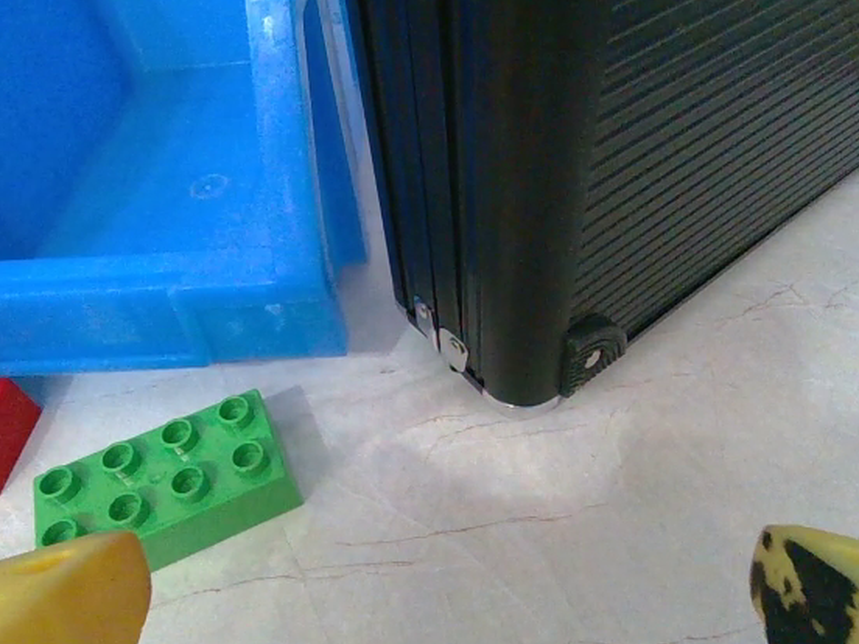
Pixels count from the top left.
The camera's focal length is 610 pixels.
With col = int(2 * x / width), which index would the green brick at (204,476) get, column 0 or column 1? Return JSON. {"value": "column 0"}
Which side of the frame, right or left, is free of the green brick at (204,476)? Return JSON. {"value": "right"}
Stitching this image onto the right end of a panorama, would the blue tray at (153,207) sit nearer the stitch line than the far edge? Return JSON. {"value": "yes"}
